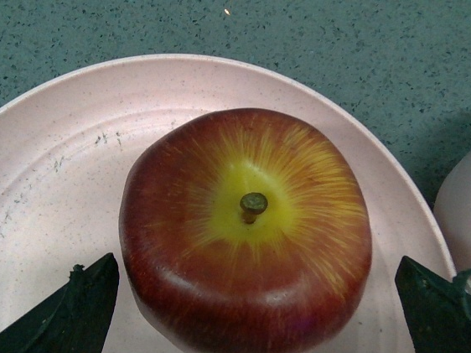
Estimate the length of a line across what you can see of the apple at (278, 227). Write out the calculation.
Actual span ≈ 6.6 cm
Edges: (127, 273), (364, 202)
Apparent span = √((364 − 127)² + (273 − 202)²) = 247 px
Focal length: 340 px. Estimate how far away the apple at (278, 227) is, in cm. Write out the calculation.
Depth = focal length × actual span / apparent span = 340 × 6.6 / 247 = 9.1 cm
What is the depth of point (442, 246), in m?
0.129
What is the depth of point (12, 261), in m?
0.146
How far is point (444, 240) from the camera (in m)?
0.140
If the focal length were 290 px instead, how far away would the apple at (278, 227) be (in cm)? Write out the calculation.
Depth = focal length × actual span / apparent span = 290 × 6.6 / 247 = 7.7 cm
